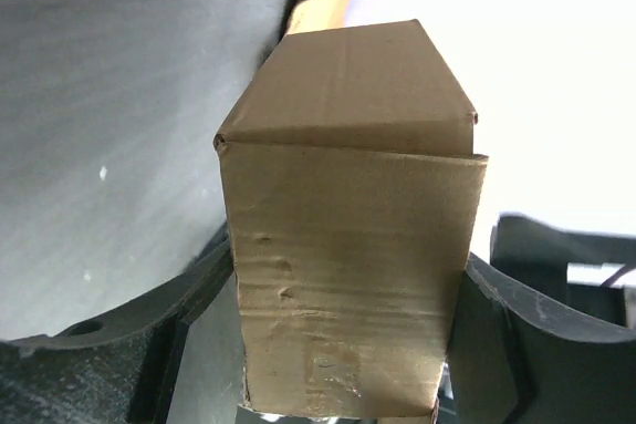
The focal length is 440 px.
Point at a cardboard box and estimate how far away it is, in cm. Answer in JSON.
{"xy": [352, 173], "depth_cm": 9.9}
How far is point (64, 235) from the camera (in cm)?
16.6
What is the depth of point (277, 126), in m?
0.094
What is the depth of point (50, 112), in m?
0.126
